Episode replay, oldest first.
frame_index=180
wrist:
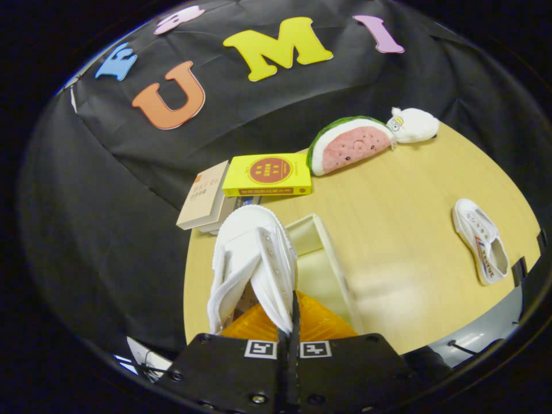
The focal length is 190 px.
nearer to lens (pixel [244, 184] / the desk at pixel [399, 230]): The desk at pixel [399, 230].
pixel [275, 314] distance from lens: 10 cm.
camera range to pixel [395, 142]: 49 cm.
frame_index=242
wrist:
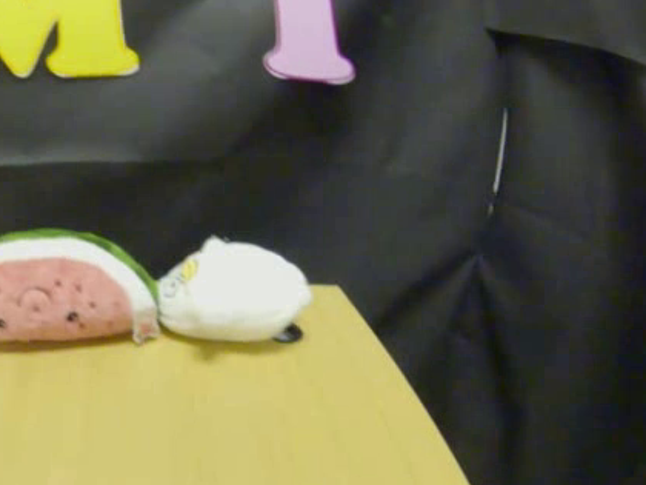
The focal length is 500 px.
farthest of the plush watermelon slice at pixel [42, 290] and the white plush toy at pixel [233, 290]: The white plush toy.
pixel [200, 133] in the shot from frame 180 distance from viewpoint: 69 cm.
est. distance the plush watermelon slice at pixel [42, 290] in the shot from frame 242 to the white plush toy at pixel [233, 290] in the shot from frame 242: 23 cm.
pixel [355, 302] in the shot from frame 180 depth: 30 cm.
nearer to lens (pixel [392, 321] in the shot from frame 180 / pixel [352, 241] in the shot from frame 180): Pixel [392, 321] in the shot from frame 180.
